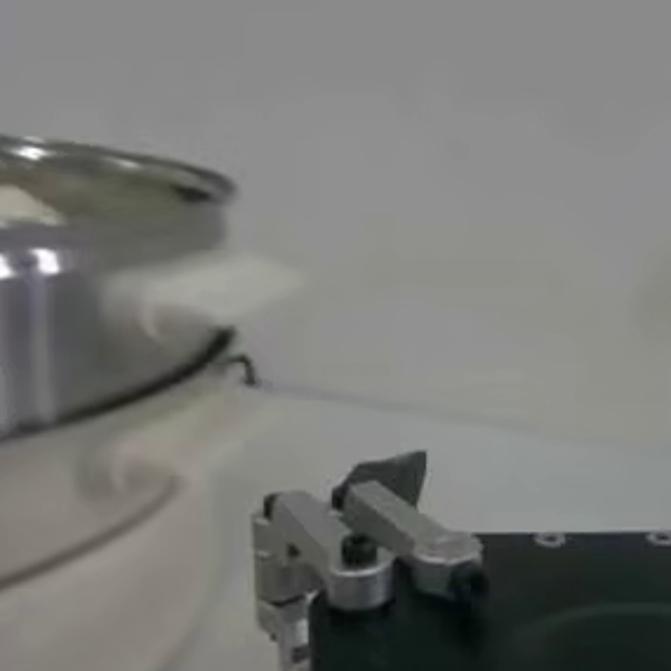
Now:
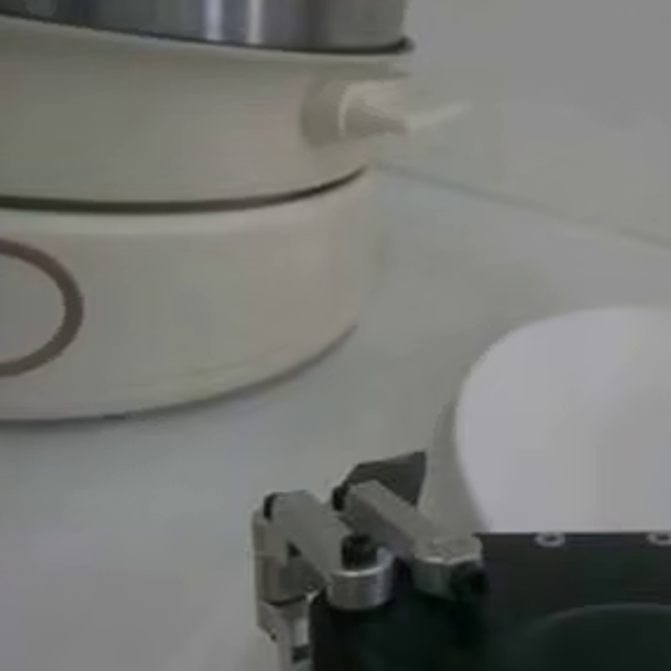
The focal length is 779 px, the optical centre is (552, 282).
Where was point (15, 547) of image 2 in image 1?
out of view
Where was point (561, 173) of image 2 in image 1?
[456, 378]
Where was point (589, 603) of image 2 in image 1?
on the gripper
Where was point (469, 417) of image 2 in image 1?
out of view
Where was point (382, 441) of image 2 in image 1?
out of view
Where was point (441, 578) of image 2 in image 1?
on the gripper
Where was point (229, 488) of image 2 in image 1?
out of view
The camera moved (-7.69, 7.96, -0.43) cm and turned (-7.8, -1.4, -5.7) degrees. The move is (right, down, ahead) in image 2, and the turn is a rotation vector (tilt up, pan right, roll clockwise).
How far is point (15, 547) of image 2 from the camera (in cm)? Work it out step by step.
In image 1: out of view, so can't triangulate
Depth ≈ 23.9 cm
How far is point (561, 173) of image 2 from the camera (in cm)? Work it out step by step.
In image 1: (456, 378)
Lens distortion: small
With the camera's turn undone = (456, 378) rotated by (7.8, 1.4, 5.7) degrees = (472, 263)
Parallax in y = 263 − 173 = 90 px
Pixels from centre = 263 − 282 = -19 px
Depth = (focal length × move down − pixels from centre × move ahead) / parallax = (779 × 7.96 − (-19) × (-0.43)) / 90 = (6200.84 − 8.17) / 90 = 6192.67 / 90 = 68.8 cm
